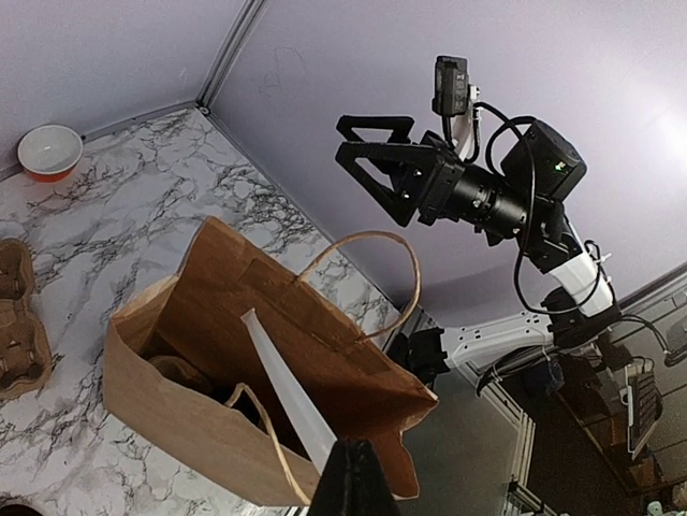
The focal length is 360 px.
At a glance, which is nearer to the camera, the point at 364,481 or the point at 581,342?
the point at 364,481

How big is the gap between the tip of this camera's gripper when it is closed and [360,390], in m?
0.270

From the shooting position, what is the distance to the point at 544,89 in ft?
1.701

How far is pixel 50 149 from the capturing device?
456mm

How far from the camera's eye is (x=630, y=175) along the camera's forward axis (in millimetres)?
512

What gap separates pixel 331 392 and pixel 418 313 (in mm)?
497

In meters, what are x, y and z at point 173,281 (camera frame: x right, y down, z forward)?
(-0.122, 0.011, 0.230)

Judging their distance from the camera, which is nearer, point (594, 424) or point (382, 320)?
point (382, 320)

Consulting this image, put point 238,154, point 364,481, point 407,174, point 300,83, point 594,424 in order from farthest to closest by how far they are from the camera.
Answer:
point 594,424, point 238,154, point 300,83, point 407,174, point 364,481

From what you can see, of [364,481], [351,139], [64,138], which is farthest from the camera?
[64,138]

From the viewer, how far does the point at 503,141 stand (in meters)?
0.594

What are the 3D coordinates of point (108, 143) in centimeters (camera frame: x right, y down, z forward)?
(-47.1, -23.7, 57.3)

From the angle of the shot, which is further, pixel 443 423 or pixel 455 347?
pixel 443 423

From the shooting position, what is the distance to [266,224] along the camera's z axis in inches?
28.39

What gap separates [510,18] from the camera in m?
0.480

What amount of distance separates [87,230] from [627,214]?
952mm

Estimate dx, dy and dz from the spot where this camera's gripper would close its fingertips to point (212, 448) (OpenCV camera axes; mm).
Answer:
(-120, 105, 178)

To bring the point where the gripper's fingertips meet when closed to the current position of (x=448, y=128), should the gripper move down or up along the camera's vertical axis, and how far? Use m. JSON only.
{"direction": "up", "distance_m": 0.174}

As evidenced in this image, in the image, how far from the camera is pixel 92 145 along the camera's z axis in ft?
1.799

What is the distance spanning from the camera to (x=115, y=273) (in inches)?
18.84

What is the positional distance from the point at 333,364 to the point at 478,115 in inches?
10.52

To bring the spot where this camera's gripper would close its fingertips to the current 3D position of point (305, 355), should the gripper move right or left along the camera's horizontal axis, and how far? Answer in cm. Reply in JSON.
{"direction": "left", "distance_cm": 4.5}

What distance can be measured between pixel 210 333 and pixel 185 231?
0.289 m

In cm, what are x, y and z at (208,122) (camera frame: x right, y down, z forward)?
(-33.6, -33.9, 77.3)

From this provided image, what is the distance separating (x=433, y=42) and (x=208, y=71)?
529mm

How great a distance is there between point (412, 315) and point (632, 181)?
0.555m

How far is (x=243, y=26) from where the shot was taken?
66.6cm
